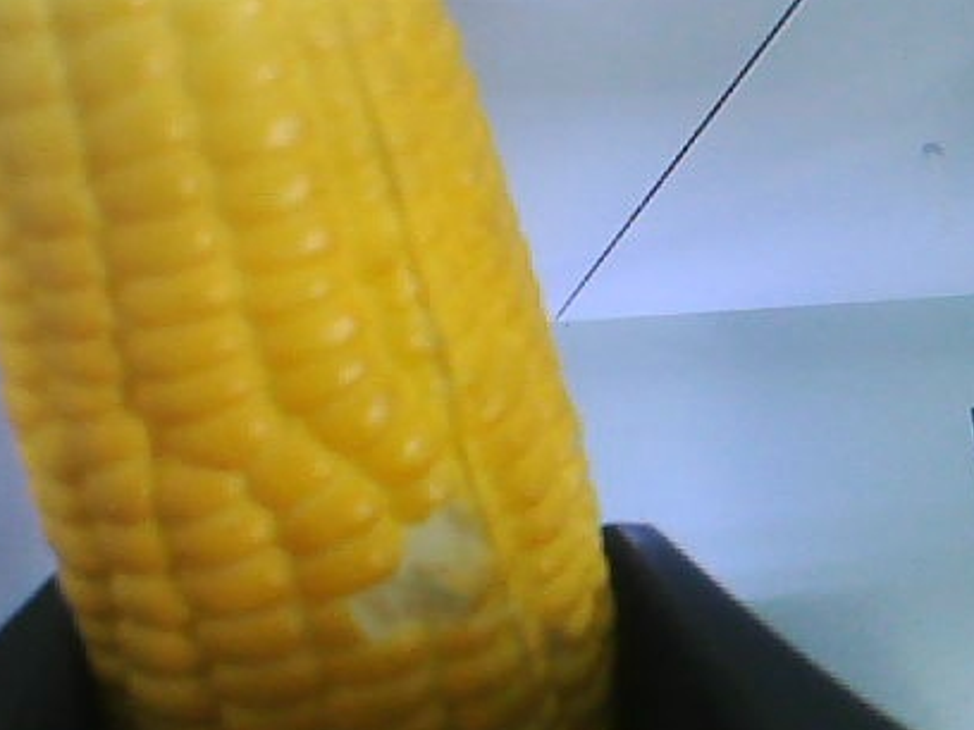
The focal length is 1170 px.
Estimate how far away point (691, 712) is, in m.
0.086
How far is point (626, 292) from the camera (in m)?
0.938
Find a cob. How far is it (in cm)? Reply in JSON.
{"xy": [299, 435], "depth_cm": 8.3}
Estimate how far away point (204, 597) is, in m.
0.084
